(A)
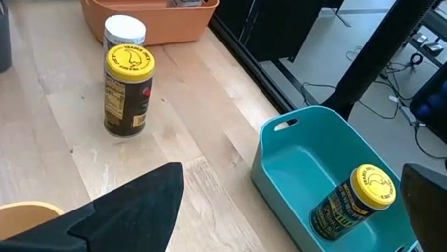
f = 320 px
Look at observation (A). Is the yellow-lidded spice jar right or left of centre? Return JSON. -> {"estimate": "left"}
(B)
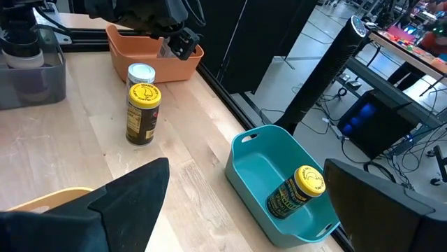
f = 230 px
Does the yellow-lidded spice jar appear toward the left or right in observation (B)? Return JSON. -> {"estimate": "left"}
